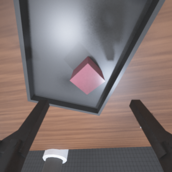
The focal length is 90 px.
Prompt: Is the tray at (x=76, y=39) leftward or rightward of the gripper?
Response: left

Prompt: Along the gripper's pointing direction, would the cube at (x=87, y=76) lie beyond a 40 millimetres advance? Reply YES or NO.
Response: NO

Prompt: Tool tip moves 40 millimetres along its heading. Still short of the tray at (x=76, y=39) afterwards? Reply YES or NO.
Response: YES

